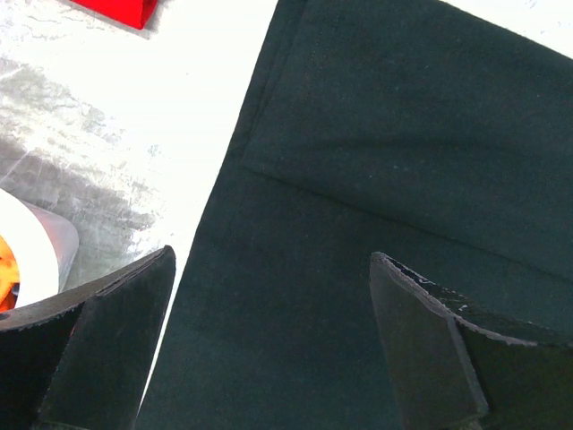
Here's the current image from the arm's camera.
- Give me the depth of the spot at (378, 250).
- 25.0cm
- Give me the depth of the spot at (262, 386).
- 26.1cm
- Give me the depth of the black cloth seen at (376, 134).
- 23.6cm
